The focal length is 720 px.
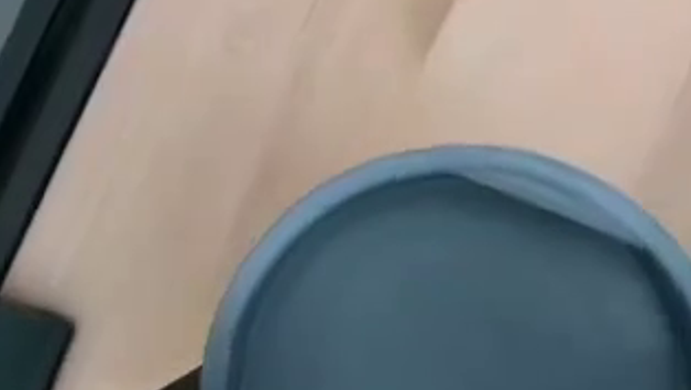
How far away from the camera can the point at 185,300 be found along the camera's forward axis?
134mm

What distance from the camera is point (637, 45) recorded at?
129 millimetres

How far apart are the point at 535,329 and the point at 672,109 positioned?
62 millimetres

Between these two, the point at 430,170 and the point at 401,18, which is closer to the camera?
the point at 430,170

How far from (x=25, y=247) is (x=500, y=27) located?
0.318 ft

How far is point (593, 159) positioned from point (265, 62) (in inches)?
2.46

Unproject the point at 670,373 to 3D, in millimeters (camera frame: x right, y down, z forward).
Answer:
(40, 22, 84)

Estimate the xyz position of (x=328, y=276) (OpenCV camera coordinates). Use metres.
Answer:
(-0.002, 0.011, 0.091)

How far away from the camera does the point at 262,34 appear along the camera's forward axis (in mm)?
135

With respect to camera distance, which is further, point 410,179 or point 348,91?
point 348,91

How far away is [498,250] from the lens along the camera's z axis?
0.089m

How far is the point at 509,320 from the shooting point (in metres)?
0.089

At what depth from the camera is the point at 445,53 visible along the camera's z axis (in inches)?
5.19

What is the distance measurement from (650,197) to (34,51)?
11.6 cm

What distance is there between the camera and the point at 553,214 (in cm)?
8.8

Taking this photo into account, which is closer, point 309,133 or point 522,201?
point 522,201

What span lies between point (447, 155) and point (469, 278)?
16 mm

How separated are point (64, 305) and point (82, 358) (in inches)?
0.41

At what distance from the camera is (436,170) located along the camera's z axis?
0.086 meters

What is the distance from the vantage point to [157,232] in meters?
0.135

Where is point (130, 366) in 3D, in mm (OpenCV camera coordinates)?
(-40, 33, 135)
